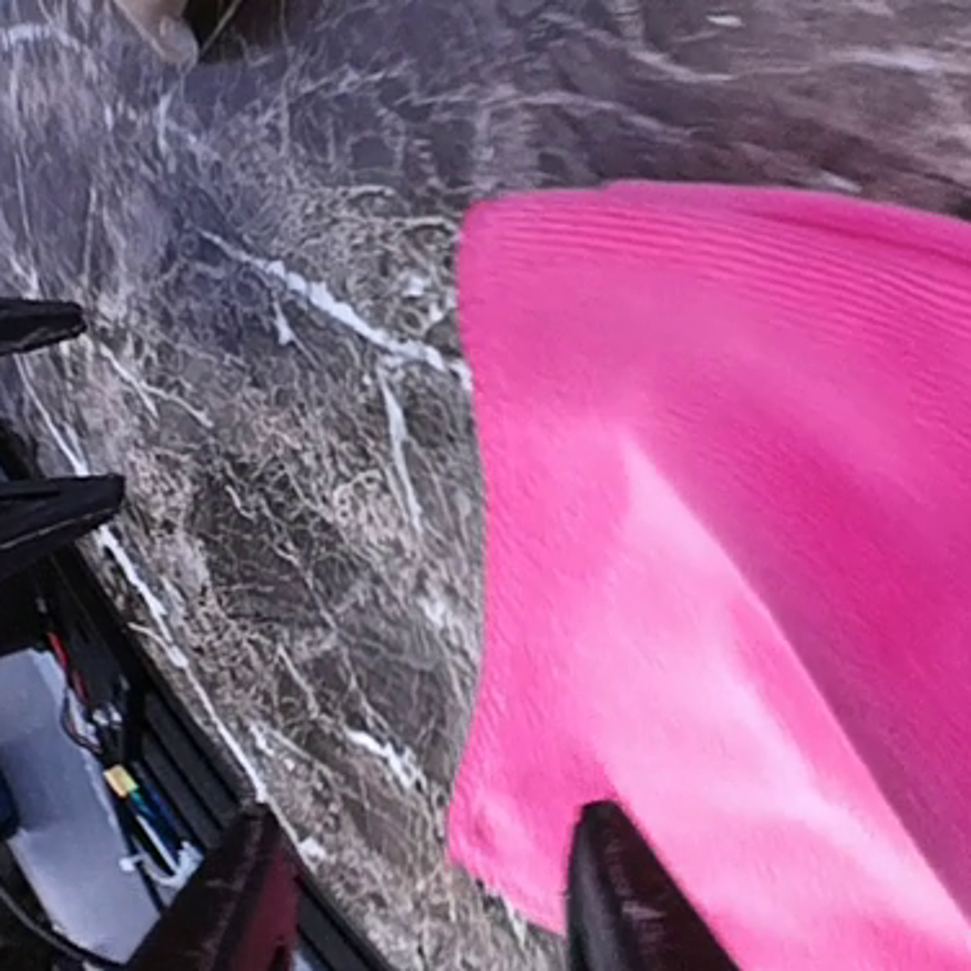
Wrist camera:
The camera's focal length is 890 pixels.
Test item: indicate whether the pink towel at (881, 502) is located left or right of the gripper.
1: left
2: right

2: right

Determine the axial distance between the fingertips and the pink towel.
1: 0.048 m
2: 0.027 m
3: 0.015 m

2: 0.027 m

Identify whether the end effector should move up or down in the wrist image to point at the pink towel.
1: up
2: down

1: up

